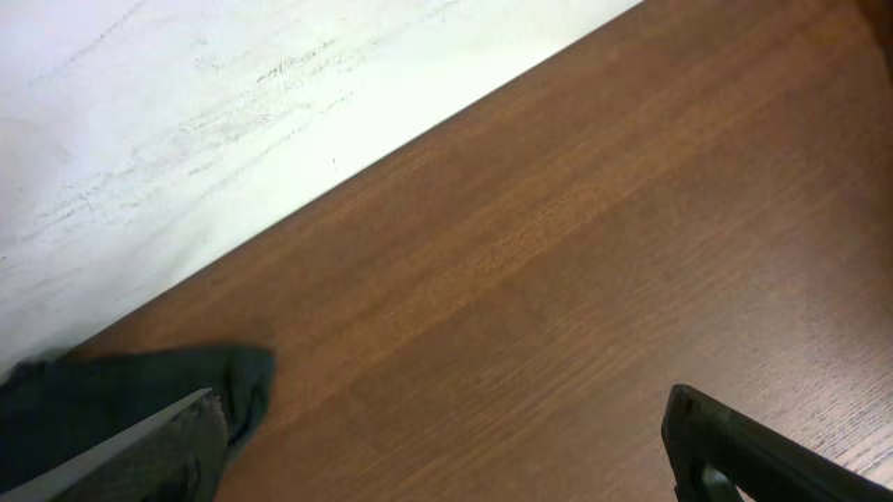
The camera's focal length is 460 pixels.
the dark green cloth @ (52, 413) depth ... 12.3 inches.
